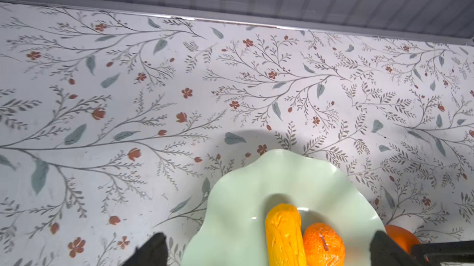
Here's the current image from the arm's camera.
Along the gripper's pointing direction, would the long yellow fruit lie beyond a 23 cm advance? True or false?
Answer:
False.
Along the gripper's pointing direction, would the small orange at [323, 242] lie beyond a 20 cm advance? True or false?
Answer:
False.
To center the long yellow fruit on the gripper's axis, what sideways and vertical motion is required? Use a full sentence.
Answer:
The sideways and vertical offset from the gripper's axis to the long yellow fruit is 2.2 cm to the right and 15.4 cm down.
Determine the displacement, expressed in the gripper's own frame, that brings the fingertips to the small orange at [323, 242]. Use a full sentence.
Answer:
Move the gripper 6.5 cm to the right, 15.0 cm down and 10.9 cm forward.
